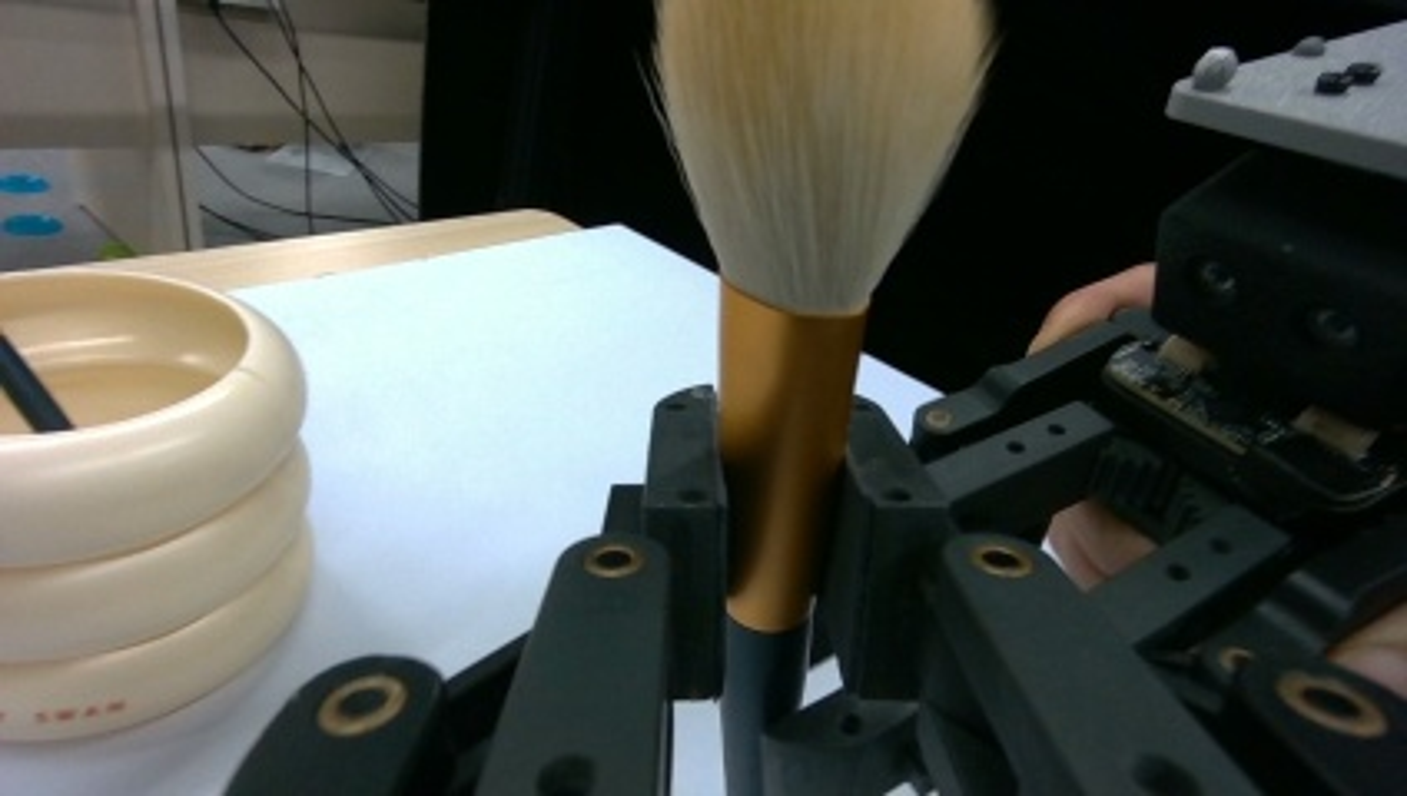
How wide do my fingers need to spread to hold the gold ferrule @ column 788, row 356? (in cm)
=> ~1.4 cm.
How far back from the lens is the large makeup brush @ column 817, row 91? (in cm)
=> ~6.3 cm.
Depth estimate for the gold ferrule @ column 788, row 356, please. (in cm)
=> ~7.9 cm.
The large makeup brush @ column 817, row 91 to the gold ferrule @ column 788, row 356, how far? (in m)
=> ~0.027 m.
